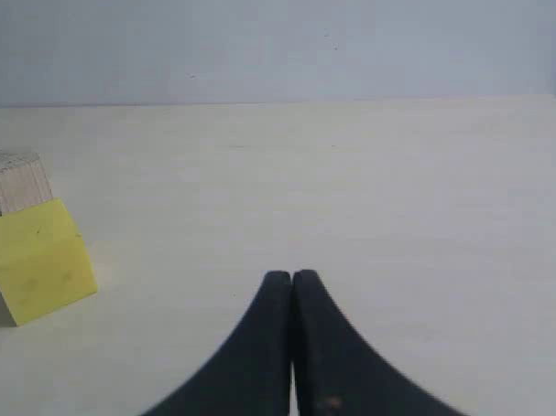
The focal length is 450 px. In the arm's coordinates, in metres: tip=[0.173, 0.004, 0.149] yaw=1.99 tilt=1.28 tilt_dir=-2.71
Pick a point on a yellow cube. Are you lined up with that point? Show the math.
Yellow cube: at (41, 261)
Going straight down, the gripper lands: below the picture
Error right in the picture ~ -0.176 m
Error up in the picture ~ 0.152 m
Picture right, in the arm's axes = (cos(yaw), sin(yaw)) = (cos(1.99), sin(1.99)) = (-0.407, 0.913)
Picture up, in the arm's axes = (-sin(yaw), cos(yaw)) = (-0.913, -0.407)
Move = error right * picture right + error up * picture up = -0.176 * (-0.407, 0.913) + 0.152 * (-0.913, -0.407) = (-0.067, -0.223) m
Goal = tip + move = (0.173, 0.004) + (-0.067, -0.223) = (0.106, -0.219) m
Length of the move = sqrt((-0.067)**2 + (-0.223)**2) = 0.233 m
Lined up (within 0.02 m)? 0.233 >= 0.02, so no
